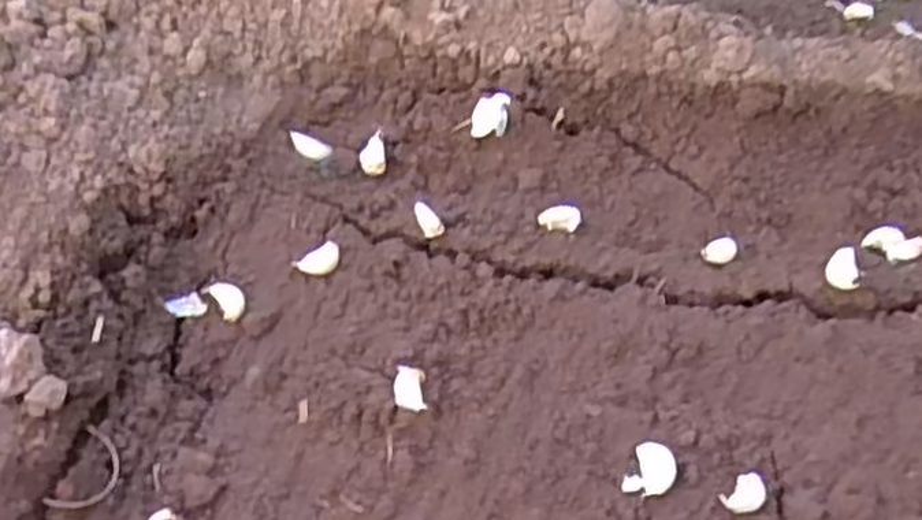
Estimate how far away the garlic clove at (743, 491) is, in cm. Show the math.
Endpoints: (759, 474), (726, 508)
True span ≈ 3.1 cm
Span in pixels = √((759 - 726)² + (508 - 474)²) = 47 px
Focal length ≈ 930 px
Depth = focal length · true span / span in pixels = 930 · 3.1 / 47 = 61.3 cm
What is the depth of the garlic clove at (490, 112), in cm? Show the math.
Endpoints: (498, 91), (498, 136)
True span ≈ 3.9 cm
Span in pixels = 136 - 91 = 45 px
Depth = focal length · true span / span in pixels = 930 · 3.9 / 45 = 80.6 cm
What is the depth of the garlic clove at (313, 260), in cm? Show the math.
Endpoints: (299, 271), (339, 246)
True span ≈ 3.5 cm
Span in pixels = √((339 - 299)² + (271 - 246)²) = 47 px
Depth = focal length · true span / span in pixels = 930 · 3.5 / 47 = 69.3 cm
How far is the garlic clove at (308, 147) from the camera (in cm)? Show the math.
Endpoints: (289, 133), (332, 152)
True span ≈ 3.9 cm
Span in pixels = √((332 - 289)² + (152 - 133)²) = 47 px
Depth = focal length · true span / span in pixels = 930 · 3.9 / 47 = 77.2 cm
